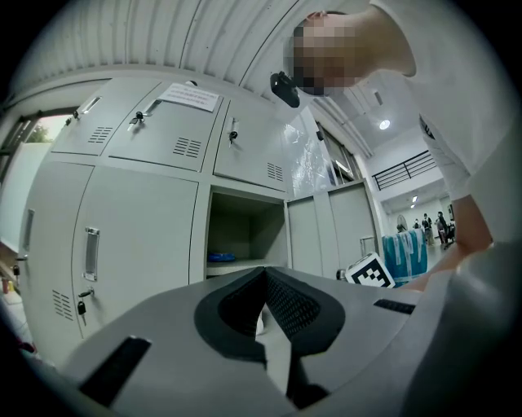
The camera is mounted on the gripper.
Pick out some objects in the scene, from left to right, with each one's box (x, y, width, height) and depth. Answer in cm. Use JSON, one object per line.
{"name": "blue folded item", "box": [207, 252, 29, 10], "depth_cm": 40.9}
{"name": "gray metal locker", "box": [215, 100, 71, 91], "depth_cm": 39.5}
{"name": "gray metal locker", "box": [285, 181, 97, 98], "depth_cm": 30.1}

